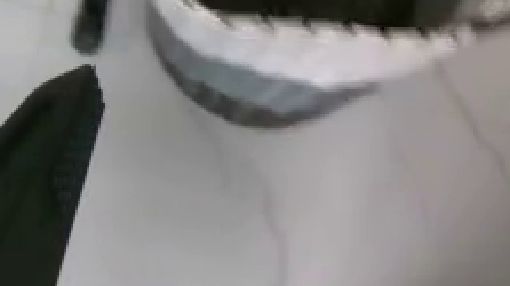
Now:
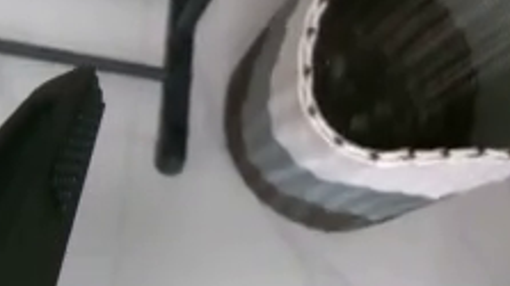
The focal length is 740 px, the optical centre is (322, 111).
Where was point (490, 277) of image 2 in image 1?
[421, 193]
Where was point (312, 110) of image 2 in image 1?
out of view
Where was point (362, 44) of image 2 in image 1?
out of view
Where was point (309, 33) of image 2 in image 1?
out of view
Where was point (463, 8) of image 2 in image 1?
out of view
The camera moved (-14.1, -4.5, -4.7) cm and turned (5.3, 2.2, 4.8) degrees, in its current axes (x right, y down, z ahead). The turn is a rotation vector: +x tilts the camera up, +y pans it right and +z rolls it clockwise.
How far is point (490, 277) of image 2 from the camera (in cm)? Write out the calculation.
Same point in image 1: (421, 193)
Lens distortion: small
Corrected for the turn = (421, 193) rotated by (-5.3, -2.2, -4.8) degrees = (403, 255)
Parallax in x = 403 - 490 = -87 px
Pixels from centre = 403 - 322 = 81 px
Depth = (focal length · move right - pixels from centre · move ahead) / parallax = (740 · (-14.1) - 81 · (-4.7)) / (-87) = (-10434 - (-380.7)) / (-87) = -10053.3 / (-87) = 115.6 cm
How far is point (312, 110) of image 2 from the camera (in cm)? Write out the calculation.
Same point in image 1: out of view, so can't triangulate
Depth ≈ 61.9 cm
